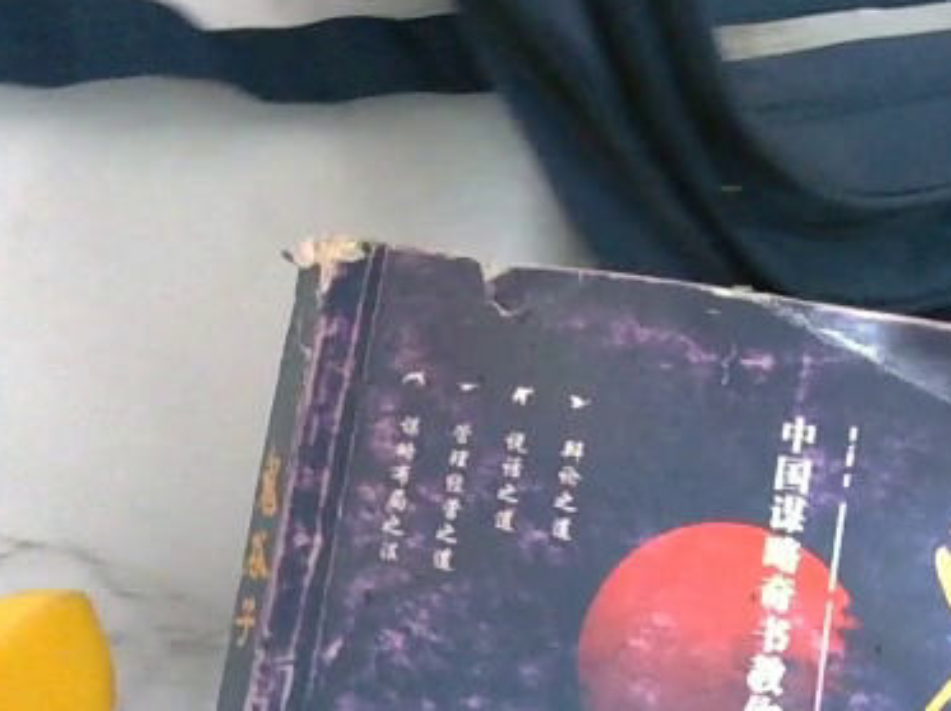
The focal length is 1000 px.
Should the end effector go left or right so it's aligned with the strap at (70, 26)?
Left for the strap at (70, 26).
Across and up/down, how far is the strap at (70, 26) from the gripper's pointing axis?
Shift 11.6 cm to the left and 2.5 cm up.
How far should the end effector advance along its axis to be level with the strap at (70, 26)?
It's 15.6 cm.
